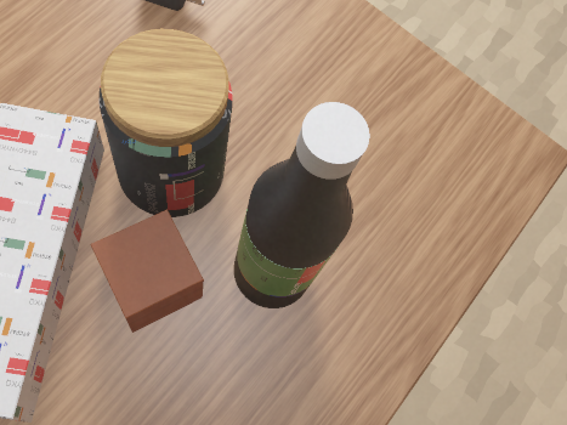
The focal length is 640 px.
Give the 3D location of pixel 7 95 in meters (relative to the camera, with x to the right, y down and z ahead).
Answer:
(-0.221, -0.094, 0.515)

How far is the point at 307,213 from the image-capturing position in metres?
0.327

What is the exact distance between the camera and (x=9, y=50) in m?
0.529

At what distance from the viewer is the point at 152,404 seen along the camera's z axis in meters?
0.450

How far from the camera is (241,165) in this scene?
20.52 inches

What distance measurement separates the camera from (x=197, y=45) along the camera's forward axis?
397mm

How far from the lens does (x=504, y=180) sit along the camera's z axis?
55.0 cm

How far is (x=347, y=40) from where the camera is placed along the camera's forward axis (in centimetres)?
57.7

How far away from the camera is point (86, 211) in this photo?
48.6 centimetres

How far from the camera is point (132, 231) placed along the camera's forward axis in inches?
17.05
